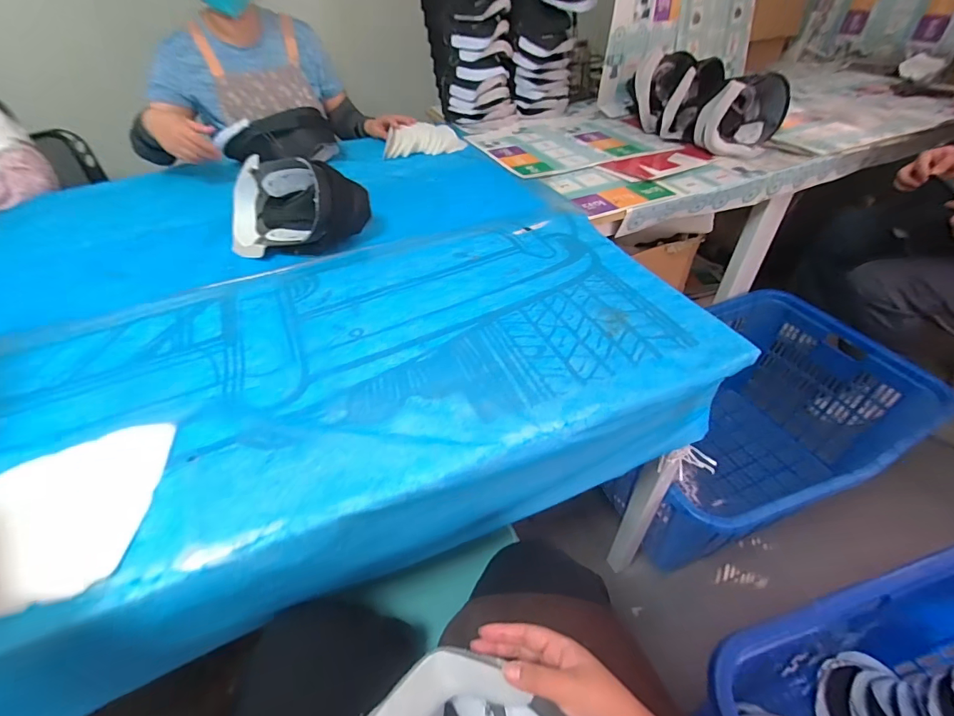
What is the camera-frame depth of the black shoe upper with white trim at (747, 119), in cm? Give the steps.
Opposite edges: (780, 73), (709, 153)
True size across the view ≈ 24.5 cm
Size in pixels = √((780 - 709)² + (153 - 73)²) = 107 px
Focal length ≈ 430 px
Depth = focal length · true size / size in pixels = 430 · 24.5 / 107 = 98.5 cm
